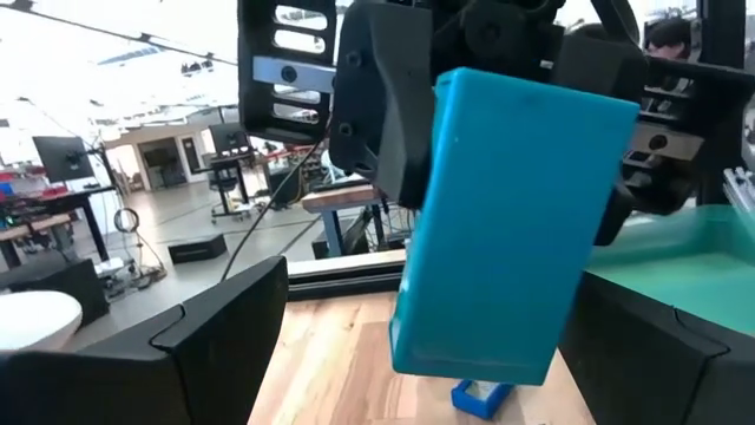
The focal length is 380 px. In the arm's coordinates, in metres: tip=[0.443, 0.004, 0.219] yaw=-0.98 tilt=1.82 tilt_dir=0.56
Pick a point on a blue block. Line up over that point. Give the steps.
Blue block: pixel (531, 137)
Where the gripper would land: (415, 282)
Error right in the image ≈ 0.022 m
Error up in the image ≈ -0.039 m, ignoring height (the point only appears above the landing spot because of the viewpoint)
Image right, in the arm's axes = (cos(yaw), sin(yaw)) = (cos(-0.98), sin(-0.98)) = (0.557, -0.830)
Image up, in the arm's axes = (-sin(yaw), cos(yaw)) = (0.830, 0.557)
Move = error right * image right + error up * image up = 0.022 * (0.557, -0.830) + (-0.039) * (0.830, 0.557) = (-0.020, -0.040) m
New position = tip + move = (0.443, 0.004) + (-0.020, -0.040) = (0.423, -0.036) m
Distance to move = sqrt((-0.020)^2 + (-0.040)^2) = 0.045 m
Already lined up (within 0.02 m)? 0.045 >= 0.02, so no
